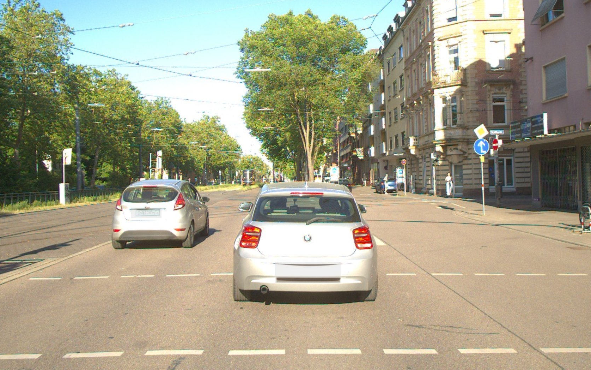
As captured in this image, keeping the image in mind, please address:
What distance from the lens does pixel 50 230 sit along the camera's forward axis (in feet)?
57.9

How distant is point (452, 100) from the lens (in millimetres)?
41296

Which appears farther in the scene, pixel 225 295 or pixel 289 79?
pixel 289 79

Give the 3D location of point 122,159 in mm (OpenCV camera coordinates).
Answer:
(-23913, -3374, 79918)

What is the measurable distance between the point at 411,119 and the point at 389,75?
1233 centimetres

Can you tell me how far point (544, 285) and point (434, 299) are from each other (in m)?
2.10

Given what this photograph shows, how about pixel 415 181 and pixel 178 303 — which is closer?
pixel 178 303

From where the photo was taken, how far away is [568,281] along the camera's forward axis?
8.30 m

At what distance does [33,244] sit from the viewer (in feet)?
44.2

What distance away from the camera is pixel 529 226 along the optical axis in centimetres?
1693

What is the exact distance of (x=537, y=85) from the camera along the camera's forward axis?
84.5 ft

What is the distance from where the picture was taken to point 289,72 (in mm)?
52787

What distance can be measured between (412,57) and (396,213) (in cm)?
3167

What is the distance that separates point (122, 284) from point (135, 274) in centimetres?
93

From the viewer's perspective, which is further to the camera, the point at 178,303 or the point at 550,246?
the point at 550,246

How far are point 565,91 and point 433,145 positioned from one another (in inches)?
831

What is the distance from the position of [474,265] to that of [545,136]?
14.3m

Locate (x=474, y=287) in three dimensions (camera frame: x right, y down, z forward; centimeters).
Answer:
(248, 136, 783)

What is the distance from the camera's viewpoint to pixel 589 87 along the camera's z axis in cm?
2113

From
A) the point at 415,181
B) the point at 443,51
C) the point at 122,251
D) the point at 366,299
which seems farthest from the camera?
the point at 415,181

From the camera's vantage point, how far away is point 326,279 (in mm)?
6190

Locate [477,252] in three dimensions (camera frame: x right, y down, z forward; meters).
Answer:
(3.66, 1.31, 11.38)

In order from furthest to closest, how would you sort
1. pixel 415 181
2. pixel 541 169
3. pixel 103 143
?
pixel 103 143 > pixel 415 181 > pixel 541 169
